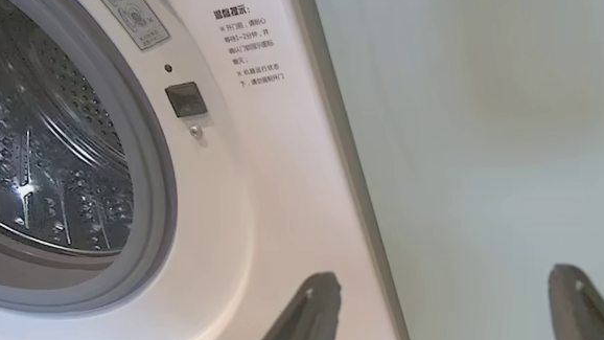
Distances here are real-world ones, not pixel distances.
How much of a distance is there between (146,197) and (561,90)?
12.59 inches

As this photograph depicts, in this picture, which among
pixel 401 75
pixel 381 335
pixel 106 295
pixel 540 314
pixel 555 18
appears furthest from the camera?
pixel 106 295

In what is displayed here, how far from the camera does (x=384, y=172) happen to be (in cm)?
35.6

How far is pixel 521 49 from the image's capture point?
295 mm

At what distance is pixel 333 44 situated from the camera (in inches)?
12.82

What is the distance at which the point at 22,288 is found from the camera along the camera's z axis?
542 millimetres

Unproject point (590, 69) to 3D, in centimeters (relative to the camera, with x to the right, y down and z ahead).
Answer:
(17.4, -6.4, 28.9)

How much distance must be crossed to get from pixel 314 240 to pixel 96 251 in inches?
9.24

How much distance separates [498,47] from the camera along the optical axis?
299 millimetres

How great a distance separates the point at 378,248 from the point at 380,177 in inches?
2.68

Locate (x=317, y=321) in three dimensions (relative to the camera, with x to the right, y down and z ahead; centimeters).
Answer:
(0.2, 2.8, 9.4)

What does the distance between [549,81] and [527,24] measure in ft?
0.12

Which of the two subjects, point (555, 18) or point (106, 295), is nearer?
point (555, 18)

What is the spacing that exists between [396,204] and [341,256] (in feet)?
0.22

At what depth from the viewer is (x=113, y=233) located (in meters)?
0.52

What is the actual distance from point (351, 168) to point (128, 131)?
0.532 feet

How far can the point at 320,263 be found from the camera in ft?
1.34

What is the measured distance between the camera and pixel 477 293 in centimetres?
38.6

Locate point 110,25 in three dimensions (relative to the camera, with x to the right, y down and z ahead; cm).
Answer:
(-11.9, -9.1, 38.0)

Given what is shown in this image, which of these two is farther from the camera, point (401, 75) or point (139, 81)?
point (139, 81)

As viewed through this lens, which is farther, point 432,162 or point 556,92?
point 432,162

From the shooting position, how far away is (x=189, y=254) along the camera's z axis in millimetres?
463

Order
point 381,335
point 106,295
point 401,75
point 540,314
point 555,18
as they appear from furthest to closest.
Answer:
point 106,295 > point 381,335 > point 540,314 > point 401,75 > point 555,18
